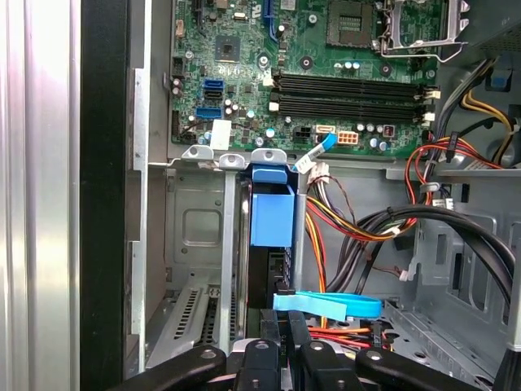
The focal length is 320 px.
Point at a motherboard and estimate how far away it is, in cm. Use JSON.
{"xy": [295, 71], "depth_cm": 29.2}
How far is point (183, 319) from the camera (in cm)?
23.6
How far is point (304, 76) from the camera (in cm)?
28.7
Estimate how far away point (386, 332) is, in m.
0.269
